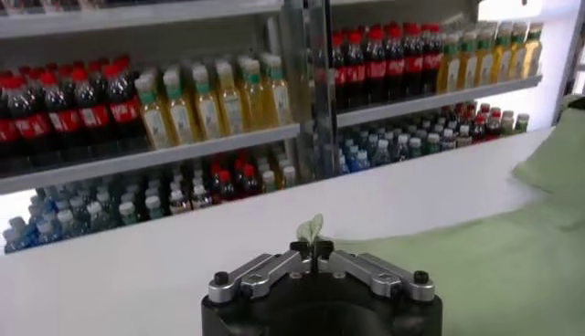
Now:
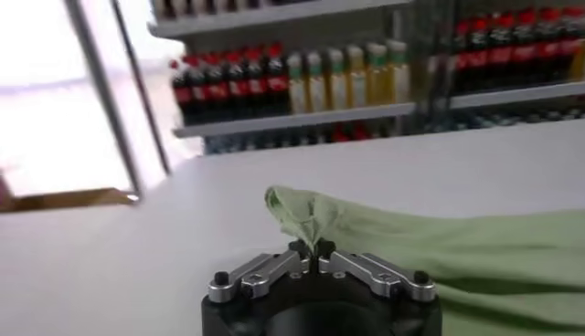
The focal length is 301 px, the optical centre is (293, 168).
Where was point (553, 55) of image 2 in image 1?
[422, 69]
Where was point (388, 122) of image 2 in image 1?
[275, 146]
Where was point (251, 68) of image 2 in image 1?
[83, 92]
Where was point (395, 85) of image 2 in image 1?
[275, 105]
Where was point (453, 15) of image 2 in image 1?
[327, 26]
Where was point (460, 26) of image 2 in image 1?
[334, 38]
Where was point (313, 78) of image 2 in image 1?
[173, 103]
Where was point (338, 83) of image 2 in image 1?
[207, 107]
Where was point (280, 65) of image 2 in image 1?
[123, 88]
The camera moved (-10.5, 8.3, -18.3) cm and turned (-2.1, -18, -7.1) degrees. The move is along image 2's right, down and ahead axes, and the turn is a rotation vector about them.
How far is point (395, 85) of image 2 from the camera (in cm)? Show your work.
Match in image 1: (275, 105)
Lens distortion: small
Corrected for the turn = (275, 105) rotated by (2.1, 18, 7.1) degrees = (380, 95)
Shift in x = 380 - 395 = -15 px
Pixels from centre = 380 - 293 = 87 px
Depth = (focal length * move right - pixels from centre * move ahead) / shift = (301 * (-10.5) - 87 * (-18.3)) / (-15) = (-3160.5 - (-1592.1)) / (-15) = -1568.4 / (-15) = 104.6 cm
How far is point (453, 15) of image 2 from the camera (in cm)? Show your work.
Match in image 1: (327, 26)
Lens distortion: small
Corrected for the turn = (327, 26) rotated by (2.1, 18, 7.1) degrees = (453, 9)
Shift in y = 9 - 15 = -6 px, too small to triangulate
Depth by eye: about 85.7 cm
